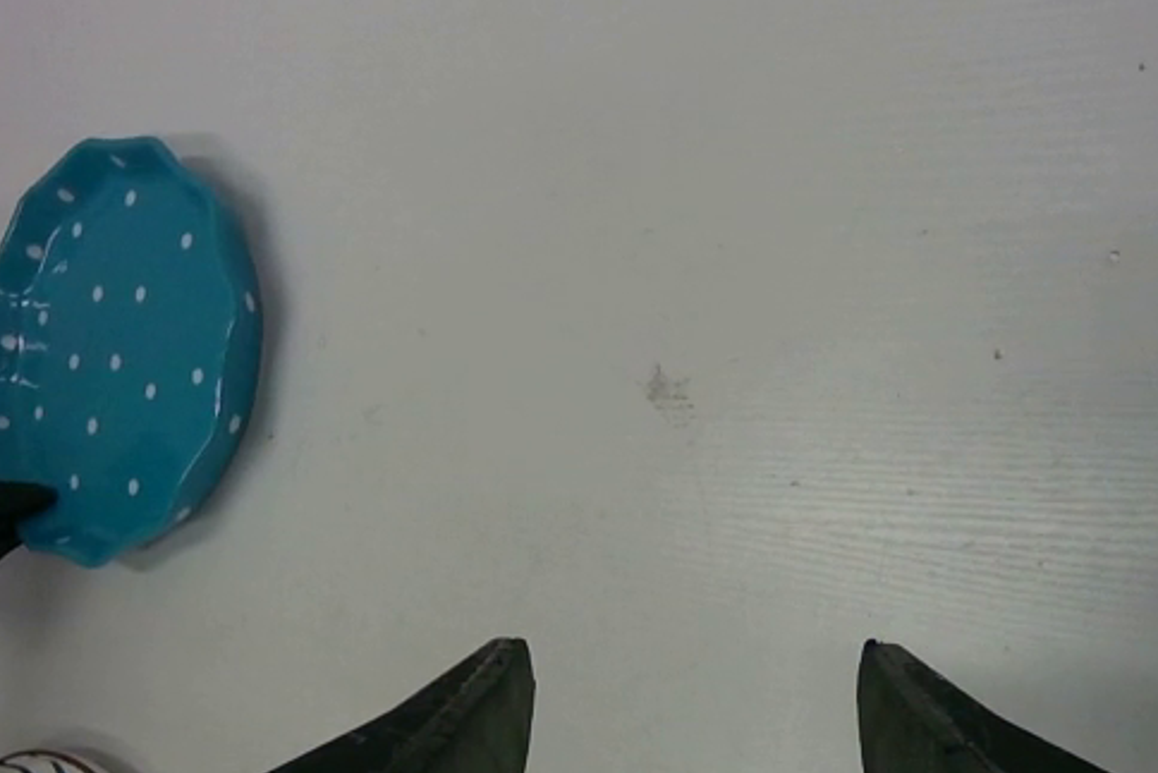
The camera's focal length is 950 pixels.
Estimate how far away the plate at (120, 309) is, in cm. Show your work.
Real span ≈ 19.4 cm
Edges: (91, 566), (144, 138)
Span in the image = √((144 - 91)² + (566 - 138)²) = 431 px
Depth = focal length × real span / span in the image = 950 × 19.4 / 431 = 42.8 cm
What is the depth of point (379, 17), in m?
0.387
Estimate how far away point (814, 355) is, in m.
0.294
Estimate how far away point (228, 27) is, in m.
0.431
